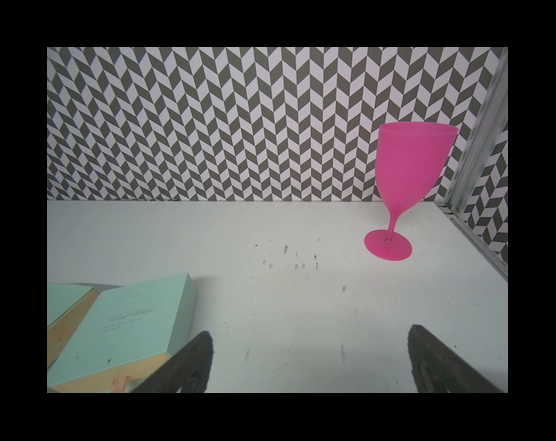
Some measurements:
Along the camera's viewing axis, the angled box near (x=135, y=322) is 22 cm out.
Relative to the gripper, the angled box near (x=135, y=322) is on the left.
